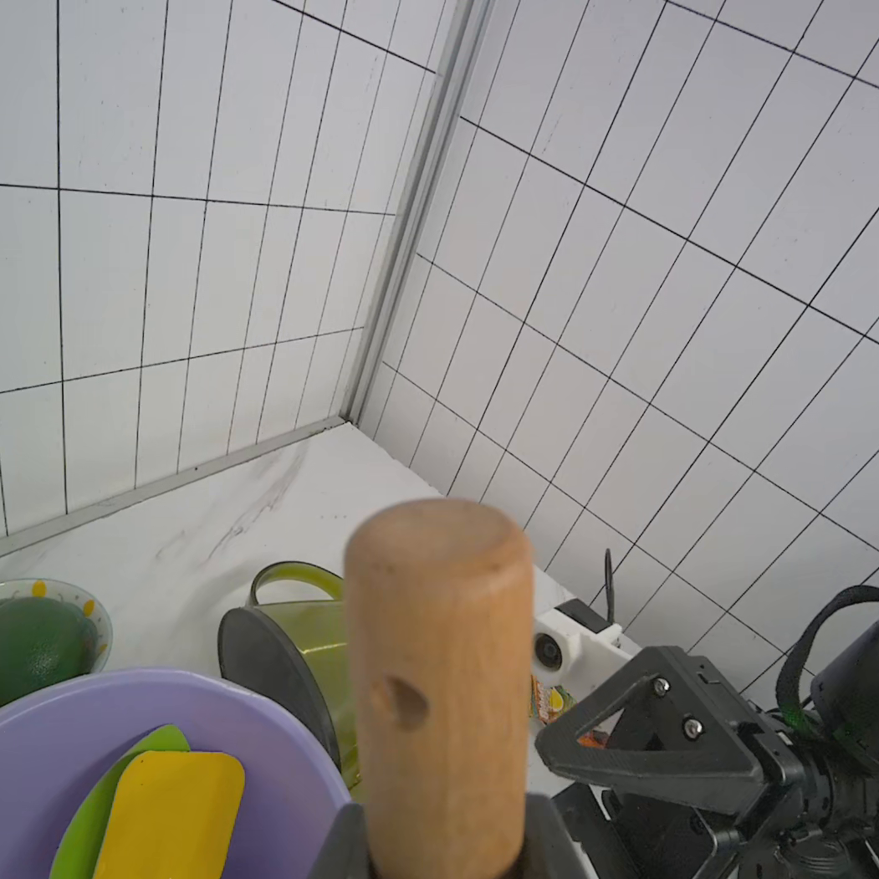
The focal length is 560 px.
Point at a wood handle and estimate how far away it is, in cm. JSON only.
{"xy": [437, 555], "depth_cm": 6.1}
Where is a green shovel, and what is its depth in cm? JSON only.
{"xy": [81, 841], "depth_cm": 27.3}
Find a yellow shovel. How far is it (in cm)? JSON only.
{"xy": [165, 845], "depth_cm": 28.7}
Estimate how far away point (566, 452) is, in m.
0.776
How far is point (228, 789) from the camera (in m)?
0.306
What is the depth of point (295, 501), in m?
0.720
